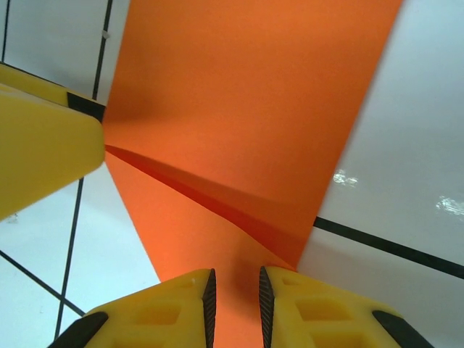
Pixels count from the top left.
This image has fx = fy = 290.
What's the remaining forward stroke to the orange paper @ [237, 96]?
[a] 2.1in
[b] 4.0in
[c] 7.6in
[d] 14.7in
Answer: [a]
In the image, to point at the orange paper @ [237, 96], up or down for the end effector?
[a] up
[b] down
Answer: [a]
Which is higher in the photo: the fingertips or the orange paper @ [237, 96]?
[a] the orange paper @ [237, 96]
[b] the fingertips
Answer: [a]
